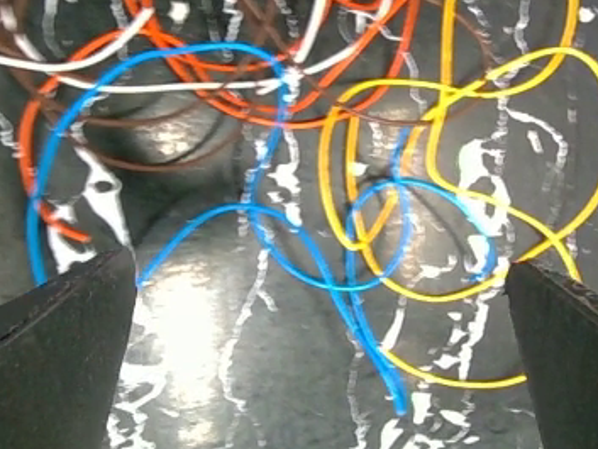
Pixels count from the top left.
[INFO] pixel (53, 129) distance from lens: 8.6 inches.
[INFO] depth of pixel (16, 331): 3.8 inches.
[INFO] lens-to-pixel (22, 105) distance: 8.5 inches.
[INFO] pixel (244, 319) z distance from camera: 10.1 inches.
[INFO] viewer distance to pixel (437, 278): 11.3 inches.
[INFO] spatial distance pixel (22, 105) to pixel (178, 136): 2.0 inches.
[INFO] lens-to-pixel (178, 136) distance: 9.3 inches.
